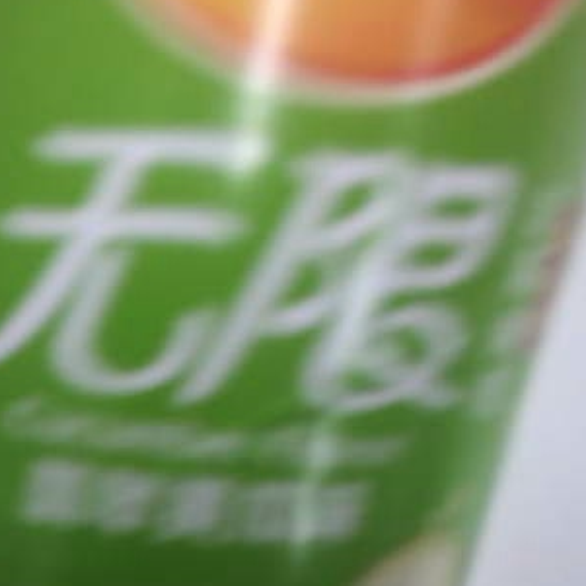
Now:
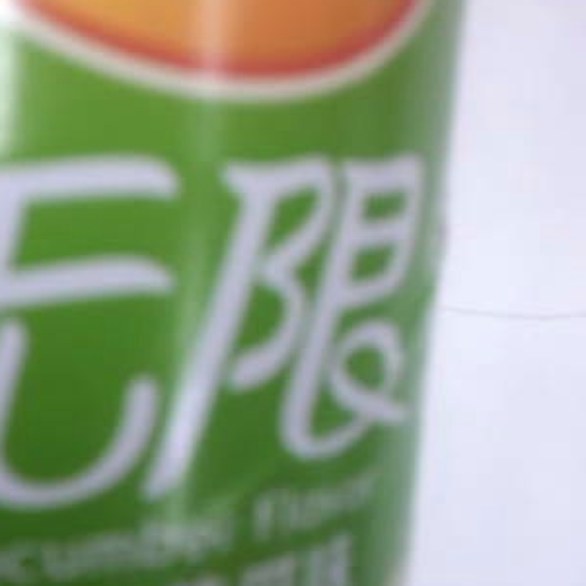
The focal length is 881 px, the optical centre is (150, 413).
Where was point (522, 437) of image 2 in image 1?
out of view
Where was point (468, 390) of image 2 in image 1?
out of view
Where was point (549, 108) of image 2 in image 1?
out of view
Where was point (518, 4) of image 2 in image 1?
out of view
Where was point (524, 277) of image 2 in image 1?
out of view
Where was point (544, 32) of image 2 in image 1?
out of view
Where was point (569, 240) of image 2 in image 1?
out of view
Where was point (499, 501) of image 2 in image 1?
out of view
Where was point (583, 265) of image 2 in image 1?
out of view
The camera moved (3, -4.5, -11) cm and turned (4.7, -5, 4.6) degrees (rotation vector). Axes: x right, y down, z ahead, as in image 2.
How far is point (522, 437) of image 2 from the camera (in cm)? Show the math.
Same point in image 1: out of view, so can't triangulate
Depth ≈ 21.4 cm
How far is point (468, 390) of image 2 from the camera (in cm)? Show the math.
Same point in image 1: out of view, so can't triangulate
Depth ≈ 21.6 cm
